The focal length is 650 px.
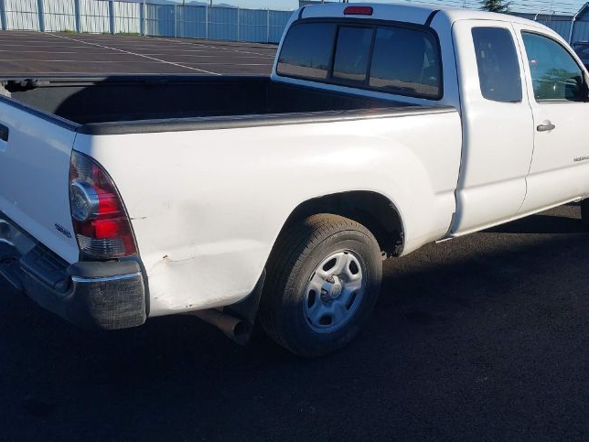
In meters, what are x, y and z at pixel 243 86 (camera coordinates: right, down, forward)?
(-0.42, -1.12, 5.36)

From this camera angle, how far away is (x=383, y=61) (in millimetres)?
4432

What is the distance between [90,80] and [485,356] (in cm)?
327

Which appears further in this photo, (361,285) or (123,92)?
(123,92)

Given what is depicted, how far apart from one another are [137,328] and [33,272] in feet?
3.54

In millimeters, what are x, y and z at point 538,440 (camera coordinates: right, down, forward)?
(1125, 1012, 2990)

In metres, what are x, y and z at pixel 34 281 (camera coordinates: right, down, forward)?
(-1.16, 0.27, 2.93)

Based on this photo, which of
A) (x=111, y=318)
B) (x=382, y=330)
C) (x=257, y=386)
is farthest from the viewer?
(x=382, y=330)

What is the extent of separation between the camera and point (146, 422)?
3049mm

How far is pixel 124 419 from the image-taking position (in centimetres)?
306

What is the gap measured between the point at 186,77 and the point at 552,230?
11.8ft

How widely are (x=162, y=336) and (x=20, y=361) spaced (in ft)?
2.50

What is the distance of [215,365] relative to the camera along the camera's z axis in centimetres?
355

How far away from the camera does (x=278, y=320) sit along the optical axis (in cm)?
335

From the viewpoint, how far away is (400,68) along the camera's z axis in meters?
4.33

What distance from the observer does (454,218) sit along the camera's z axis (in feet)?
13.5

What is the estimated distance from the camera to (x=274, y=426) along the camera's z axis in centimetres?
305

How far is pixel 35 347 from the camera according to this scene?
3.66m

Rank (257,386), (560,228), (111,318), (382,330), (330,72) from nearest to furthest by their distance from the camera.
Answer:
(111,318) < (257,386) < (382,330) < (330,72) < (560,228)

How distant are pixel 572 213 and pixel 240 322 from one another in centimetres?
467

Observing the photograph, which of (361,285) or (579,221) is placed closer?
(361,285)

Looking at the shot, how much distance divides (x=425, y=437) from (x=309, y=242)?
3.51 feet

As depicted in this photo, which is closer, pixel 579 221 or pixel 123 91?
pixel 123 91
